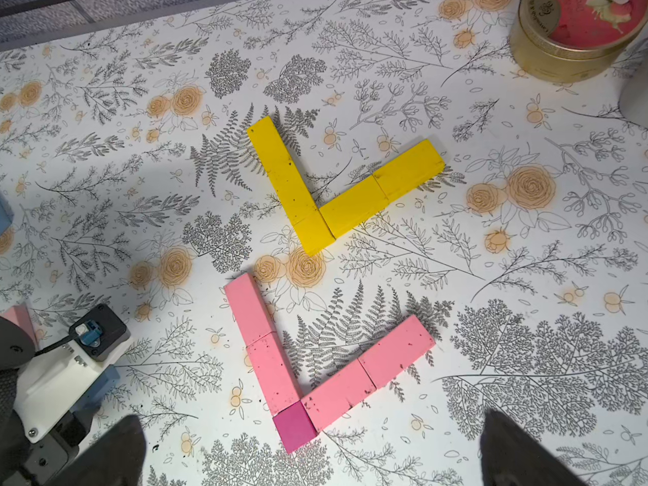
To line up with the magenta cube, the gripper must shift left.
